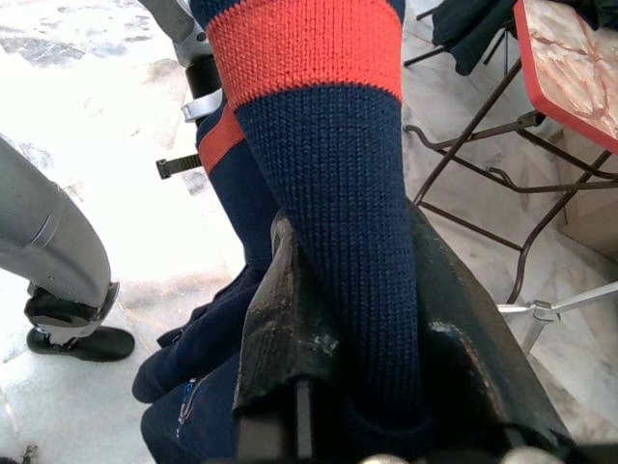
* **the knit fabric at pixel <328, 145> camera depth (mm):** 57
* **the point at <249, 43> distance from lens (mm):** 61
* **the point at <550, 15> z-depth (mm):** 632
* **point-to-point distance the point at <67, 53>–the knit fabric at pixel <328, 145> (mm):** 1251
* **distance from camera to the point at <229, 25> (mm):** 64
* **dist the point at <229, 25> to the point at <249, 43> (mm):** 6
